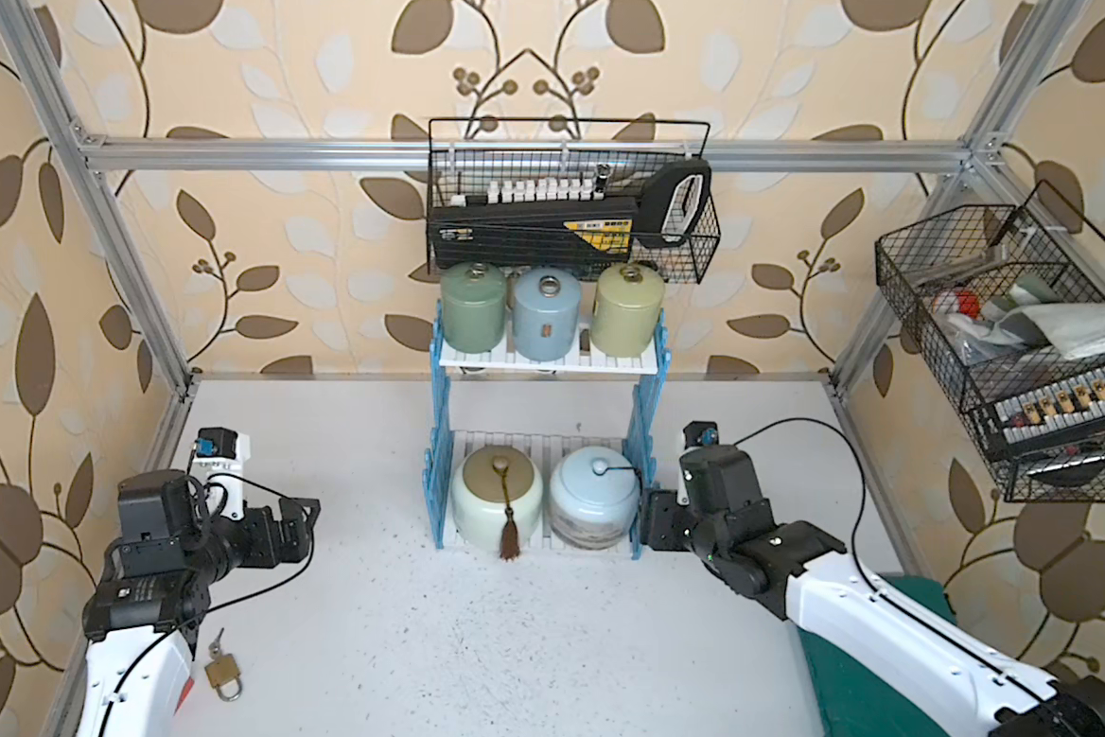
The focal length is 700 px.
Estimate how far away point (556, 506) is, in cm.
94.6
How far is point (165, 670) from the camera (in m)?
0.507
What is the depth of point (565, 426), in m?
1.168
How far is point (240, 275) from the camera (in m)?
1.108
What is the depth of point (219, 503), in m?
0.696
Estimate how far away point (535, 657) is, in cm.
91.2
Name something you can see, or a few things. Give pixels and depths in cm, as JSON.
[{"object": "blue tea canister", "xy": [546, 308], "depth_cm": 81.0}, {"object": "aluminium frame rail", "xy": [80, 158], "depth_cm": 93.2}, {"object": "black yellow tool case", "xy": [615, 230], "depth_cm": 83.5}, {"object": "brass padlock", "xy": [223, 672], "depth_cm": 89.3}, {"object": "cream jar with tassel", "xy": [497, 489], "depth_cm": 92.8}]
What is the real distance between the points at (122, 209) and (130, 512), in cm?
63.9
